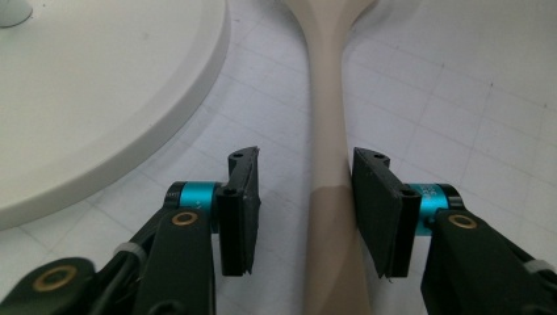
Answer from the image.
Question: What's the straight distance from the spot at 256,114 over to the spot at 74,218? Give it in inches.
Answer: Somewhere around 3.3 inches.

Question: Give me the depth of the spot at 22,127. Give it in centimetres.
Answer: About 11.1 centimetres.

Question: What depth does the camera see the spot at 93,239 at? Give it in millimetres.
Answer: Estimated at 104 millimetres.

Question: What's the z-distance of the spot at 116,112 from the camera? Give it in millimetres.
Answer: It's roughly 114 millimetres from the lens.

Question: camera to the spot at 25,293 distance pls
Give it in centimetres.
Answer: The spot at 25,293 sits about 4.8 centimetres away.

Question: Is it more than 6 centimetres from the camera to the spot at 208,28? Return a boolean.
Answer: True

